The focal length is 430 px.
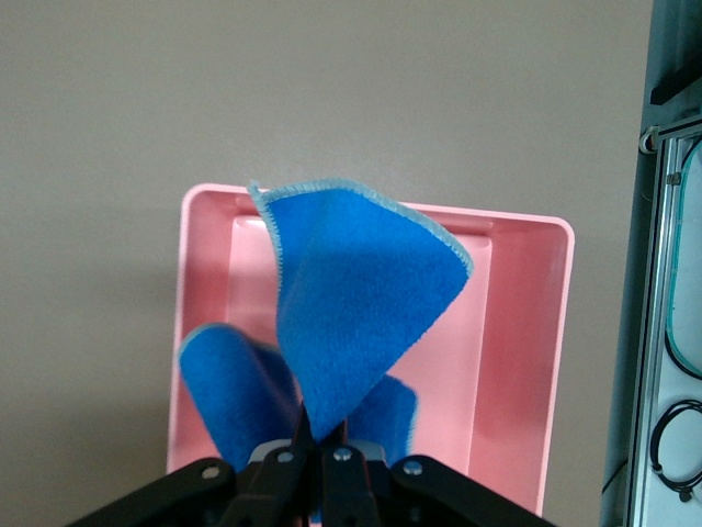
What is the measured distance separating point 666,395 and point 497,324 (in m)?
1.04

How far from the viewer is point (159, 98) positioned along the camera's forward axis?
333 millimetres

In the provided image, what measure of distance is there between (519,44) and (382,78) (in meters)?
0.12

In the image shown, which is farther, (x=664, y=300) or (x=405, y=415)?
(x=664, y=300)

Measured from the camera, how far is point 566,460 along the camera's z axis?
38.7 cm

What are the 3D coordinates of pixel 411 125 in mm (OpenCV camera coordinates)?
(48, -116, 353)

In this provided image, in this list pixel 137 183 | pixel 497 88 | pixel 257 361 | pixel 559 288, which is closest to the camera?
pixel 257 361

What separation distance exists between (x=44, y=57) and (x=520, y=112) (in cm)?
38.3

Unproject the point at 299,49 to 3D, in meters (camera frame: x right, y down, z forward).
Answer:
(-0.043, -0.173, 0.340)

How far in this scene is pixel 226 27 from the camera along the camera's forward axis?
0.33 metres

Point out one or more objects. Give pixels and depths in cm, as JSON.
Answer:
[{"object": "pink bin", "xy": [517, 329], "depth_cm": 32.2}, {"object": "blue cloth", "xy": [351, 298], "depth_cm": 14.2}]

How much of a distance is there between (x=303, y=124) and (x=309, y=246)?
218 millimetres

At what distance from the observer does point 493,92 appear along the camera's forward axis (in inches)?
14.06

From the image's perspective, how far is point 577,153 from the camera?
0.37 m

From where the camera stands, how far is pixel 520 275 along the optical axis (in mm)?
322

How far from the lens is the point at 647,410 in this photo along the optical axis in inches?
42.51

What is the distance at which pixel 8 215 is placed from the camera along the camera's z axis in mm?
328

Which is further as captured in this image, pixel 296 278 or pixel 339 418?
pixel 296 278
